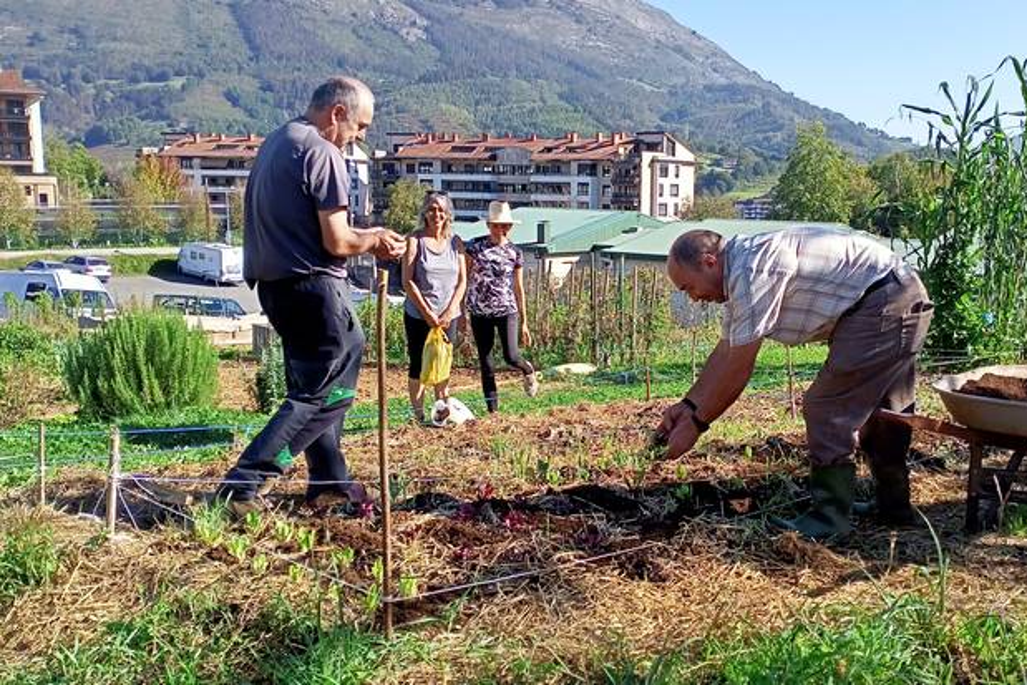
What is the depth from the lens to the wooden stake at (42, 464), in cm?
364.0
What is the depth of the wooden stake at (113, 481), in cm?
347.9
